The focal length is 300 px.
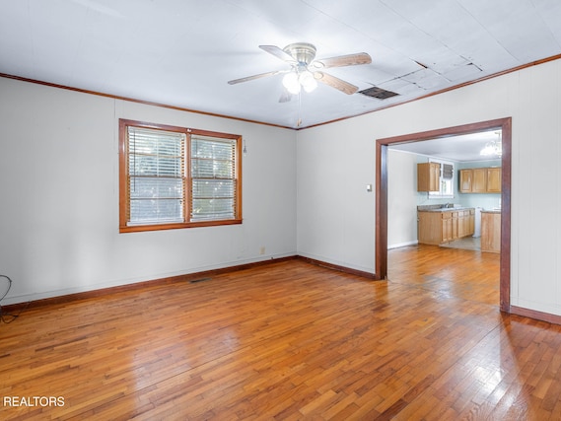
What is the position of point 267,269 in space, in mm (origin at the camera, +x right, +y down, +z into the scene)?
(-223, 1063, 5453)

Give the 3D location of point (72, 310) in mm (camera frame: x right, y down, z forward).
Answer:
(-2430, 1167, 3637)

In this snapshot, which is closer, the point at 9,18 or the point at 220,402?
the point at 220,402

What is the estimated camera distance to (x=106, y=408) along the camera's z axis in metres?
1.92

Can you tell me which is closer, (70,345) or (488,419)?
(488,419)

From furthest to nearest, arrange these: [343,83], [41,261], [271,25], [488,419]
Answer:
[41,261], [343,83], [271,25], [488,419]

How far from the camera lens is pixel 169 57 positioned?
302 cm

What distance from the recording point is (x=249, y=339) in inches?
111

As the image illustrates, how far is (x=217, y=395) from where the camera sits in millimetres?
2026

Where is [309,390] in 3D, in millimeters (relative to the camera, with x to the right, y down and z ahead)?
(196, 1223, 2047)

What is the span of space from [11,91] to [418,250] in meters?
7.65

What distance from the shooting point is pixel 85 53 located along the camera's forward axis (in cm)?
298

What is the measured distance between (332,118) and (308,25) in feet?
9.75

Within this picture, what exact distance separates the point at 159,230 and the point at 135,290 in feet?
2.95

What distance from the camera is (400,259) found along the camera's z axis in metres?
6.18

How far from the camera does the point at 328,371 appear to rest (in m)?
2.27

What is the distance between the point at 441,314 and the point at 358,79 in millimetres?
2814

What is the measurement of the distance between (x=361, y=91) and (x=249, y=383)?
3.49 metres

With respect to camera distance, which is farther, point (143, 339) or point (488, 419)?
point (143, 339)

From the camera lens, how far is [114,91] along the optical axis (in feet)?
13.1

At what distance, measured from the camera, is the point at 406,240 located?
25.9 ft

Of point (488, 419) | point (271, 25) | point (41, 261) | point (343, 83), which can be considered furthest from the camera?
point (41, 261)

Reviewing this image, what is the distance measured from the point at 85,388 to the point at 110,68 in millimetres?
3015
